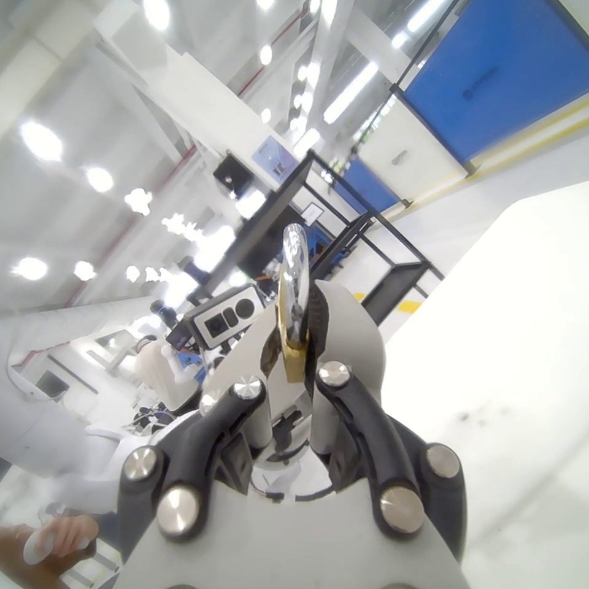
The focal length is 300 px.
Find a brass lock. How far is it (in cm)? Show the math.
Position in the image: (292, 360)
Opposite edges: (275, 303), (307, 303)
Size in the image = 307 - 275 = 32 px
Real size ≈ 1.2 cm
Distance = focal length × real size / size in the image = 300 × 1.2 / 32 = 11.2 cm
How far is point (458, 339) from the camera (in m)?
0.44
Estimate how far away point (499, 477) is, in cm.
26.3
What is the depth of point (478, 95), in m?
2.18
